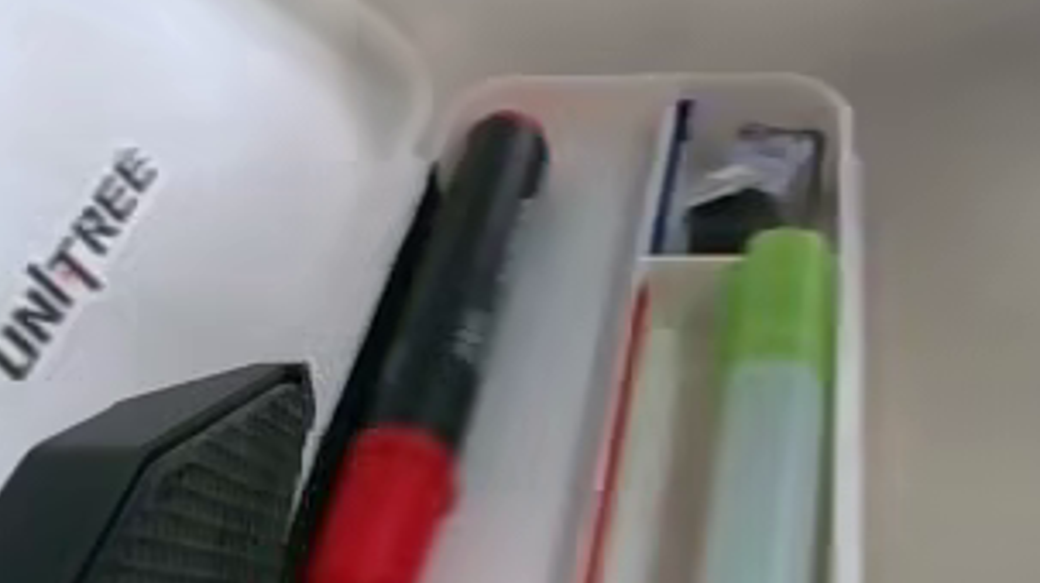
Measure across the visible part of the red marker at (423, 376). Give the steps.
True size ≈ 1.6 cm
Edges: (387, 363), (474, 395)
Apparent size = sqrt((474 - 387)^2 + (395 - 363)^2) = 93 px
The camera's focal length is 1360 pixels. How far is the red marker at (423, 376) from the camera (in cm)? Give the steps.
Distance from the camera = focal length * true size / apparent size = 1360 * 1.6 / 93 = 23.4 cm
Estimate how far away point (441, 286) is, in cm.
25.4
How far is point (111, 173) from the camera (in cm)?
23.6
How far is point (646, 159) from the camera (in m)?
0.296
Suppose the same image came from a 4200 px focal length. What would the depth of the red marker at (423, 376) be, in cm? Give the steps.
Distance from the camera = focal length * true size / apparent size = 4200 * 1.6 / 93 = 72.3 cm
